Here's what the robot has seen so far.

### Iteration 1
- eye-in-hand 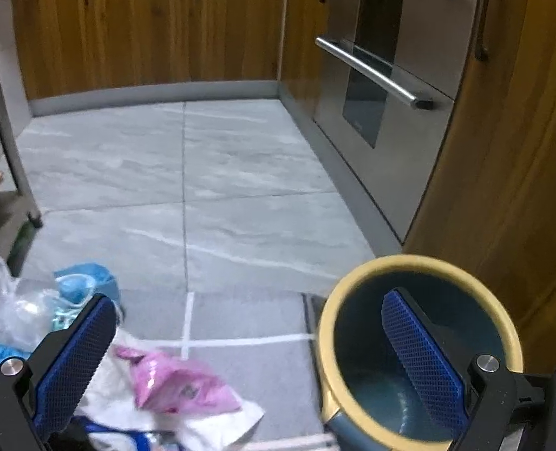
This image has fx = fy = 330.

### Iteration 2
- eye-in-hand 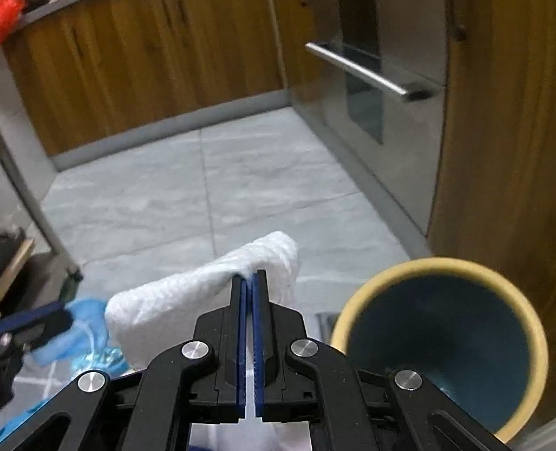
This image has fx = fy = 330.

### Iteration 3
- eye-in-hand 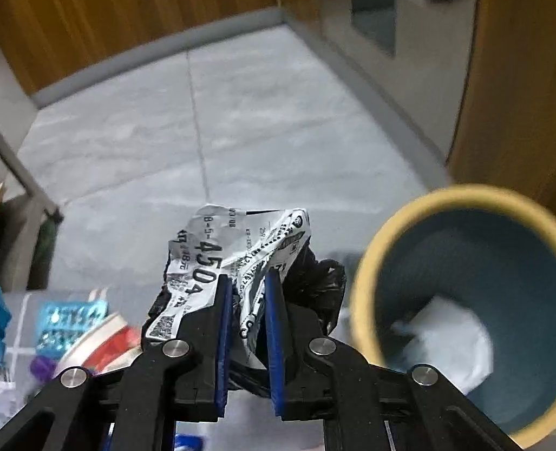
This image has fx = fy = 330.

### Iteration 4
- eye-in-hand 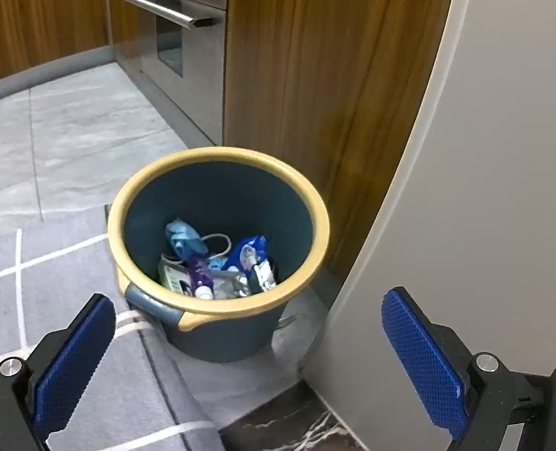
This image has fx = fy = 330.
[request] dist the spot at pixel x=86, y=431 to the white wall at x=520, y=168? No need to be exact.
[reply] About 38 cm, straight-line.
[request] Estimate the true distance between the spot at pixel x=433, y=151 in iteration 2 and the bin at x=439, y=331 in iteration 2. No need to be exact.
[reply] Close to 30 cm.
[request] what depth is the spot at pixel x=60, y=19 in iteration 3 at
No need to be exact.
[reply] I'd say 93 cm.
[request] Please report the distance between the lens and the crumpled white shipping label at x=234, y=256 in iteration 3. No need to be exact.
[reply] About 15 cm.
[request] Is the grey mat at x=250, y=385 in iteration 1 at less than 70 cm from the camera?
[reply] yes
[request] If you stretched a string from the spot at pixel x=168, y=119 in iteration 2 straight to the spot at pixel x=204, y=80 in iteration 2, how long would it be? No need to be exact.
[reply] Around 25 cm, point to point.
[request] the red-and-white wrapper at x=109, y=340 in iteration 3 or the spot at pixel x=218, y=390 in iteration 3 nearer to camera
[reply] The spot at pixel x=218, y=390 in iteration 3 is the nearer one.
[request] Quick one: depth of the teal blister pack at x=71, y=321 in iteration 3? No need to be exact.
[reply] Maybe 30 cm.
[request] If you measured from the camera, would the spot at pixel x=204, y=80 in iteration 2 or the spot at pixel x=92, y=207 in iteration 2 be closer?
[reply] I'd say the spot at pixel x=92, y=207 in iteration 2.
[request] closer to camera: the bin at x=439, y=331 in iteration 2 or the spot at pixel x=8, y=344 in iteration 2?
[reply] The nearer one is the spot at pixel x=8, y=344 in iteration 2.
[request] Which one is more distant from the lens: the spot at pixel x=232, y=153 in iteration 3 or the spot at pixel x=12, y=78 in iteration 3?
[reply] It's the spot at pixel x=12, y=78 in iteration 3.
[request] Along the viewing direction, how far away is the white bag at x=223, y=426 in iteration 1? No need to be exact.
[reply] The camera is 25 cm from the white bag at x=223, y=426 in iteration 1.
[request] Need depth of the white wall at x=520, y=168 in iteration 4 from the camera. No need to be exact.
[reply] The white wall at x=520, y=168 in iteration 4 sits about 15 cm away.
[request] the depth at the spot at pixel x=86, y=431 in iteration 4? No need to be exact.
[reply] Close to 22 cm.
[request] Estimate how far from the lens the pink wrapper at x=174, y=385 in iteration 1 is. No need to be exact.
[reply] 23 cm, roughly.
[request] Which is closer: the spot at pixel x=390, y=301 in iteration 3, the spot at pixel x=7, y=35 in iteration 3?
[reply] The spot at pixel x=390, y=301 in iteration 3 is closer to the camera.
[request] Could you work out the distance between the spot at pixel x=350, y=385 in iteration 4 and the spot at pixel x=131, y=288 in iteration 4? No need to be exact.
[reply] 29 cm
